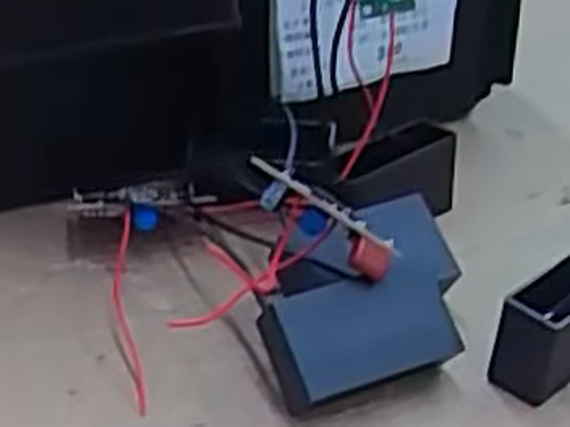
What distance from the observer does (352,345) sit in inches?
12.01

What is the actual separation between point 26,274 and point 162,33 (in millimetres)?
89

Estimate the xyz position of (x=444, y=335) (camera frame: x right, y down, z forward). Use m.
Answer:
(0.043, 0.033, 0.313)

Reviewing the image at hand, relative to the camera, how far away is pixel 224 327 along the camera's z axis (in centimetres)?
34.1

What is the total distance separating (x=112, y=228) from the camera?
38.7 cm

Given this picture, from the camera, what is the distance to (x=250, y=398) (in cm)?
31.5

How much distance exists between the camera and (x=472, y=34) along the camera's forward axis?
1.430 ft

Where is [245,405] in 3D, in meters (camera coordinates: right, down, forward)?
(-0.011, 0.052, 0.313)

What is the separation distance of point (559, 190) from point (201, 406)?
0.162m

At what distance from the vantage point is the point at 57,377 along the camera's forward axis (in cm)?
32.4

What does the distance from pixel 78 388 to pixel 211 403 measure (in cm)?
3.8

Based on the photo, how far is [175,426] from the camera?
1.003ft

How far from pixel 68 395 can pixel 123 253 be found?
66mm

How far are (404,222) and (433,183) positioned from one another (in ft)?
0.156

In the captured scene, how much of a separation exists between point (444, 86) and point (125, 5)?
0.138 m

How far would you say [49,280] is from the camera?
14.54 inches

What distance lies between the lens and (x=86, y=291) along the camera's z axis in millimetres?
359

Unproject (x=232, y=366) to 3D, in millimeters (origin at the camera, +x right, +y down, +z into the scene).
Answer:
(-15, 44, 328)
